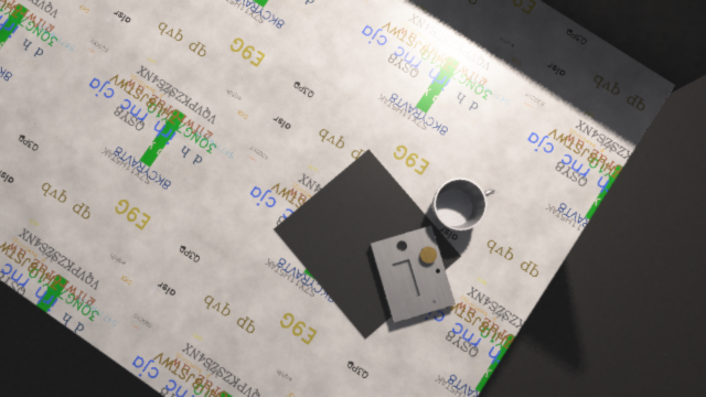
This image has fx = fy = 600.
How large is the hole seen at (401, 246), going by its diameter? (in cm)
2

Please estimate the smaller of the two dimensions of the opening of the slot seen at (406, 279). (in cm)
3

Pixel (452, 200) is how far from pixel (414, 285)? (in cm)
18

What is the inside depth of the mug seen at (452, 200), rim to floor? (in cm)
8

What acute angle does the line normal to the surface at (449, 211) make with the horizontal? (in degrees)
90

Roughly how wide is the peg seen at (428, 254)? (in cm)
3

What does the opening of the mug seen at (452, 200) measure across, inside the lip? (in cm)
9

